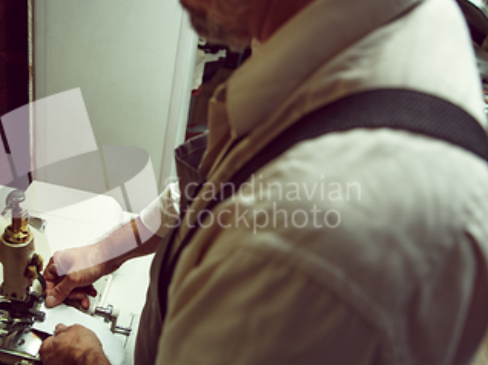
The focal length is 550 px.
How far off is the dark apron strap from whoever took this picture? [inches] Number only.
24.2
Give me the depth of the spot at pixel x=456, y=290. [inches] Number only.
21.8
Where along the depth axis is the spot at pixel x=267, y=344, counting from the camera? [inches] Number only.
22.2
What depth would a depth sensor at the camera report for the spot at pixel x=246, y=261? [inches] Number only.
22.3
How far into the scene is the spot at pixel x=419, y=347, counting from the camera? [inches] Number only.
22.3
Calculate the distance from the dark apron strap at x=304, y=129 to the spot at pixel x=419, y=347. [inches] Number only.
10.1
